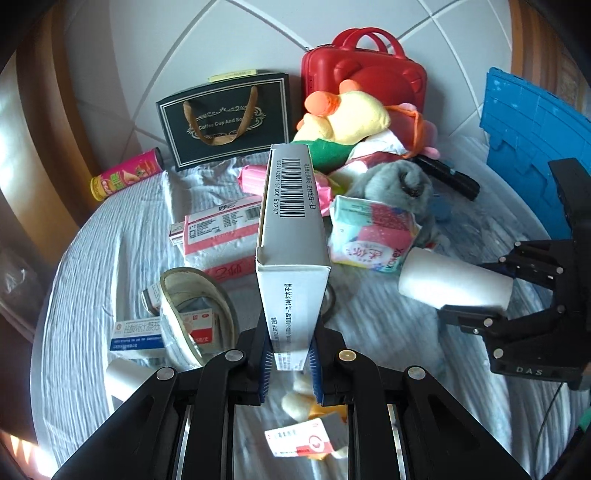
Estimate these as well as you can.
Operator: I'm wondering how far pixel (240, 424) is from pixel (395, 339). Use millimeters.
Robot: 162 millimeters
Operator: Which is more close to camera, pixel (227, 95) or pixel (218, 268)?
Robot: pixel (218, 268)
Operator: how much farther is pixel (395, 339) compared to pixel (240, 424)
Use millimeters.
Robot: 44 millimeters
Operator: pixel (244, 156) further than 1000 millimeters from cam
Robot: no
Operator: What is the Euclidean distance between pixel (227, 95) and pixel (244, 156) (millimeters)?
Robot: 145 millimeters
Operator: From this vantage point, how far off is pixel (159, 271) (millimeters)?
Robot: 269 millimeters
